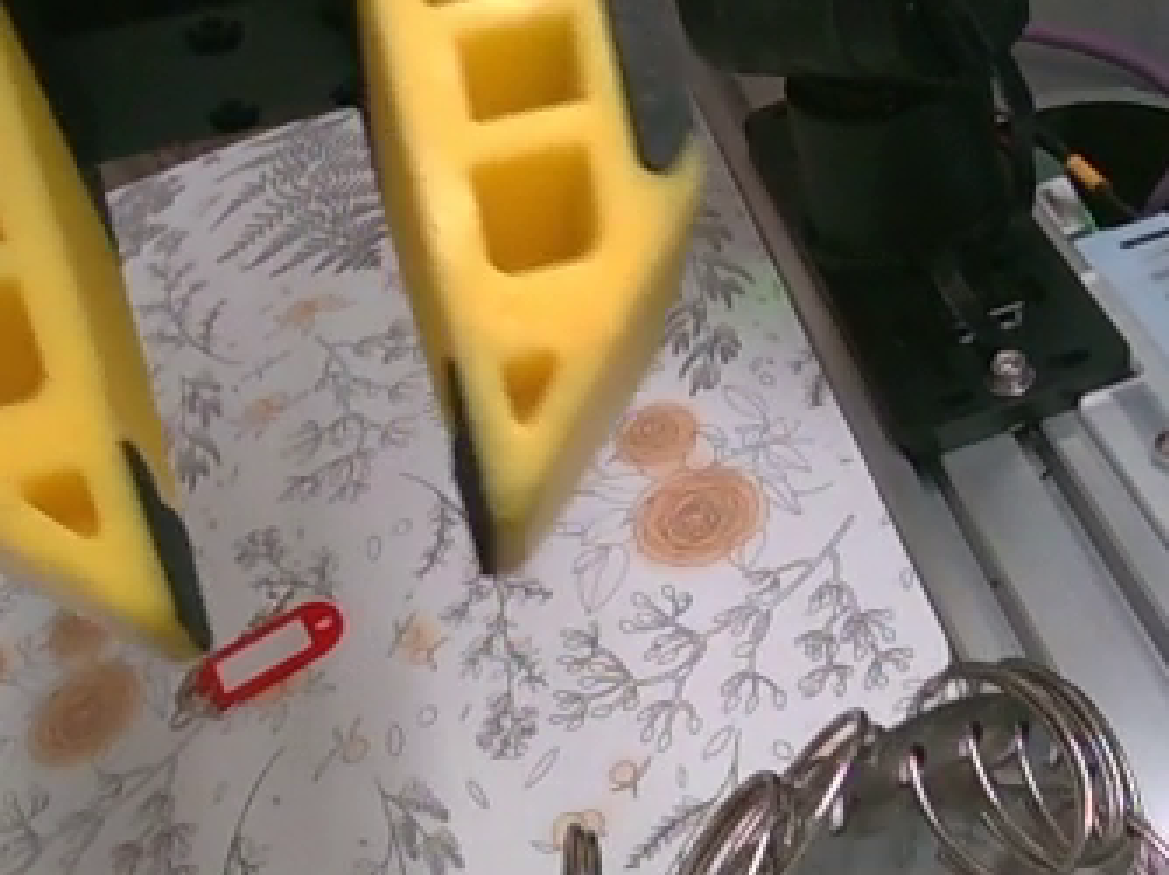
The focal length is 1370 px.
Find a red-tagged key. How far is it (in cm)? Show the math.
Location: (292, 638)
Opposite edges: (205, 691), (342, 613)
Span in the image = √((342 - 205)² + (691 - 613)²) = 158 px
Real span ≈ 4.7 cm
Distance from the camera = focal length × real span / span in the image = 1370 × 4.7 / 158 = 40.8 cm
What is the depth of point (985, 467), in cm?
38.8
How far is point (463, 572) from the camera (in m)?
0.42
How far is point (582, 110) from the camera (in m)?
0.12
